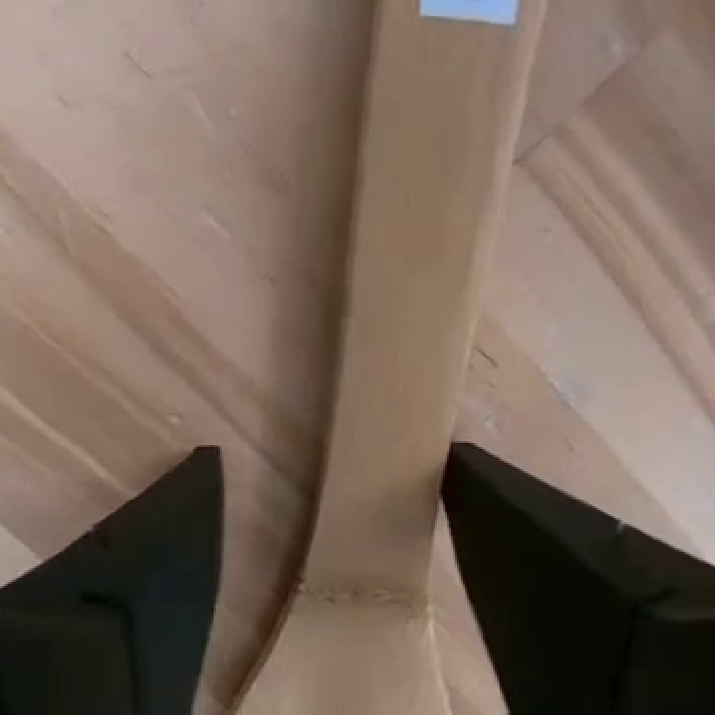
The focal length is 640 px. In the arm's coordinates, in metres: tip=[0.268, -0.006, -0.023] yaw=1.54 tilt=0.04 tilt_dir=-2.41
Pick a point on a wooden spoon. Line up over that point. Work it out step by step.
Wooden spoon: at (348, 662)
Where the gripper would land: (345, 468)
Offset right in the picture: about 0.000 m
Offset up in the picture: about -0.028 m
Picture right, in the arm's axes = (cos(yaw), sin(yaw)) = (cos(1.54), sin(1.54)) = (0.031, 1.000)
Picture up, in the arm's axes = (-sin(yaw), cos(yaw)) = (-1.000, 0.031)
Move = offset right * picture right + offset up * picture up = 0.000 * (0.031, 1.000) + (-0.028) * (-1.000, 0.031) = (0.028, -0.001) m
Target = tip + move = (0.268, -0.006) + (0.028, -0.001) = (0.296, -0.007) m
Length of the move = sqrt(0.028^2 + (-0.001)^2) = 0.028 m
Lined up before the move (within 0.02 m)? 0.028 >= 0.02, so no
